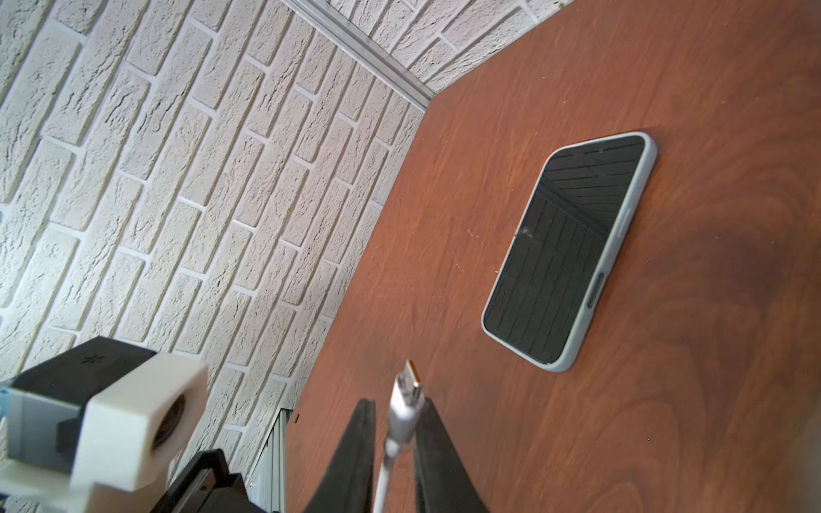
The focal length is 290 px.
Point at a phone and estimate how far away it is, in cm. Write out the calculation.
Position in the image: (537, 316)
Endpoints: (520, 355), (609, 136)
Size in pixels = √((609 - 520)² + (355 - 136)²) = 236 px
True size ≈ 15.4 cm
Distance from the camera = focal length × true size / size in pixels = 290 × 15.4 / 236 = 18.9 cm
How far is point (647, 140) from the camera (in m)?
0.174
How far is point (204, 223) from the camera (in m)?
0.534
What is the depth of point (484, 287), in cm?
25.9
